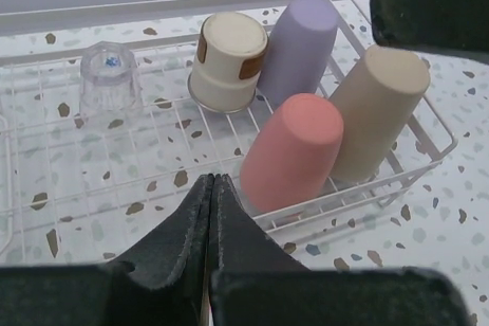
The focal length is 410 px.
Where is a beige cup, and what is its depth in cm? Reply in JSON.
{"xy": [378, 94], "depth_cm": 34.4}
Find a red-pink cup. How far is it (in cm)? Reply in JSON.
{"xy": [289, 160], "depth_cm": 33.0}
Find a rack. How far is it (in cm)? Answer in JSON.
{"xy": [45, 186], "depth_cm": 40.8}
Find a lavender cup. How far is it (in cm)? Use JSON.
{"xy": [303, 33], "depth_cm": 40.4}
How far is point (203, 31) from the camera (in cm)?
39.9
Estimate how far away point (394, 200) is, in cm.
47.9
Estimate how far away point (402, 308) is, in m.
0.032
